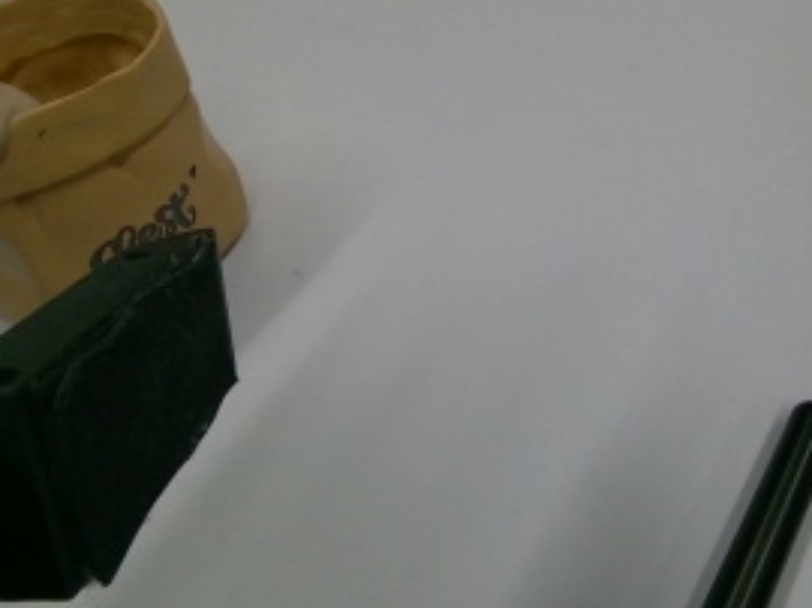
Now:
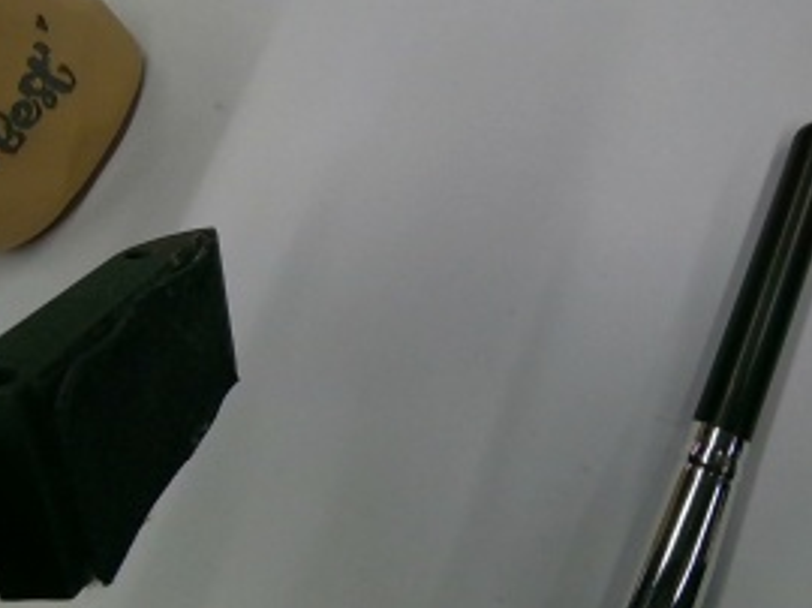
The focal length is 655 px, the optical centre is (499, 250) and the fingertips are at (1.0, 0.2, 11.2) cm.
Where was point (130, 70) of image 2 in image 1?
[235, 225]
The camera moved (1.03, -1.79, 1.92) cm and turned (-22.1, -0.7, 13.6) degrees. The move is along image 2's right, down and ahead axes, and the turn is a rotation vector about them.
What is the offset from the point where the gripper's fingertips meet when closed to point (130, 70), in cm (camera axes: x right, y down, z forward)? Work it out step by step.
In image 1: (235, 225)
Lens distortion: small
Without the rotation = (235, 225) rotated by (22.1, 0.7, -13.6) degrees = (195, 28)
Parallax in x = 195 − 130 = 65 px
Pixels from centre = 195 − 499 = -304 px
Depth = (focal length × move right − pixels from centre × move ahead) / parallax = (655 × 1.03 − (-304) × 1.92) / 65 = (674.65 − (-583.68)) / 65 = 1258.33 / 65 = 19.4 cm
Right of the camera = (x − centre x) × depth / focal length = (130 − 499) × 19.4 / 655 = -10.9 cm
Down from the camera = (y − centre y) × depth / focal length = (70 − 250) × 19.4 / 655 = -5.3 cm
Offset = (right, down, depth) − fingertips = (-10.9, -5.3, 19.4) − (1.0, 0.2, 11.2) = (-11.9, -5.5, 8.2) cm
If I closed now, would that point be between the fingertips? no
